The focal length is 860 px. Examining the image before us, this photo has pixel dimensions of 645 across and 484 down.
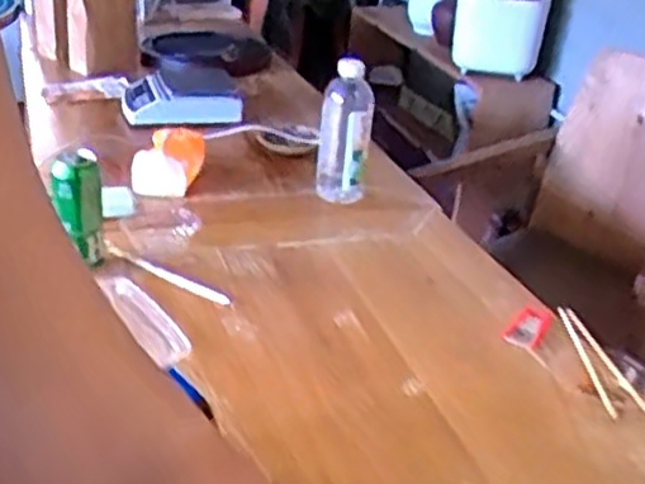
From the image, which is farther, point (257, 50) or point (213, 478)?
point (257, 50)

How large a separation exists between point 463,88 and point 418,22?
0.399 meters

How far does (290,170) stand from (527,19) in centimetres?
82.4

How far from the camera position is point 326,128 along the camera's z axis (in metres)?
1.420

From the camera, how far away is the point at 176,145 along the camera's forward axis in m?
1.424

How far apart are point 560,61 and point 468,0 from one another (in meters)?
0.340

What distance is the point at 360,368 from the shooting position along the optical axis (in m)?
1.022

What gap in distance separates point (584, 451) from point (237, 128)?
96.4cm

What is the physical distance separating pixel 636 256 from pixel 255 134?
0.780 meters

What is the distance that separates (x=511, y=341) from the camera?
3.635 feet

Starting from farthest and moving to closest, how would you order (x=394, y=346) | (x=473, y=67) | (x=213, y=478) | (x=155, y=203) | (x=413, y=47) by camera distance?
(x=413, y=47) > (x=473, y=67) > (x=155, y=203) > (x=394, y=346) > (x=213, y=478)

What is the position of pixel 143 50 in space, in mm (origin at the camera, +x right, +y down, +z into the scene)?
(-466, -501, 2228)

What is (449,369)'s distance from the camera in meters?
1.072

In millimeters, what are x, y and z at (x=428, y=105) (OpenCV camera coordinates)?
(310, -398, 2526)

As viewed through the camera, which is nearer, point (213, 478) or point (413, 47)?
point (213, 478)

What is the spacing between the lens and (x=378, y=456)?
91.8 cm

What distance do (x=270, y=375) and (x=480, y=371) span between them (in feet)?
0.848

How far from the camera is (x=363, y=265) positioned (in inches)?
50.01

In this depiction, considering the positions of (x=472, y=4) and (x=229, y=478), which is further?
(x=472, y=4)

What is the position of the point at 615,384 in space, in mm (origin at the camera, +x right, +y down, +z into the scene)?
(326, 159, 973)

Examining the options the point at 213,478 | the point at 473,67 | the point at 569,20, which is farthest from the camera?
the point at 473,67

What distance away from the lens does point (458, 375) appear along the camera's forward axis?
3.442 ft

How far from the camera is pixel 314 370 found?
1.018 meters
